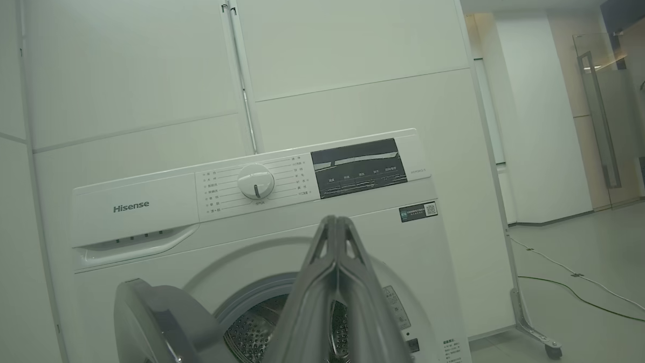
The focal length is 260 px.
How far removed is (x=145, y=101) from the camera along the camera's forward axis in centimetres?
85.5

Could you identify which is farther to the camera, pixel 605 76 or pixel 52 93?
pixel 605 76

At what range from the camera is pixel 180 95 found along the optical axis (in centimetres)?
86.4

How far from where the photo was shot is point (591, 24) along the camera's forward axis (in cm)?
243.7

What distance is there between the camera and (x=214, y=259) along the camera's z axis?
343 millimetres

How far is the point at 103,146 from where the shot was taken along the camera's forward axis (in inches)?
32.88

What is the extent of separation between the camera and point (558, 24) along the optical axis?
2411 millimetres

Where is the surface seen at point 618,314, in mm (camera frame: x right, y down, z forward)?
(1246, 558, 971)

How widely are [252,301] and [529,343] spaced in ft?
3.888

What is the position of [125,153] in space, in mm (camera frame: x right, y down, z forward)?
(-617, -86, 838)

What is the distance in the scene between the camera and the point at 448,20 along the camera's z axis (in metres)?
0.953

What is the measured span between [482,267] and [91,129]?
56.79 inches

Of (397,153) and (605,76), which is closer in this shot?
(397,153)

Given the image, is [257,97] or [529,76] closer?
[257,97]

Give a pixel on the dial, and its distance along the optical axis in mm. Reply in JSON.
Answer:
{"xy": [255, 180], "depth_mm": 366}

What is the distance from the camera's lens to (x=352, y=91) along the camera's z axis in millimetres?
918

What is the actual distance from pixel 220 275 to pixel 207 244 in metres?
0.045

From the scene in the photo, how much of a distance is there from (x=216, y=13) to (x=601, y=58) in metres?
3.492

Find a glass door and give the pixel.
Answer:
(610, 96)
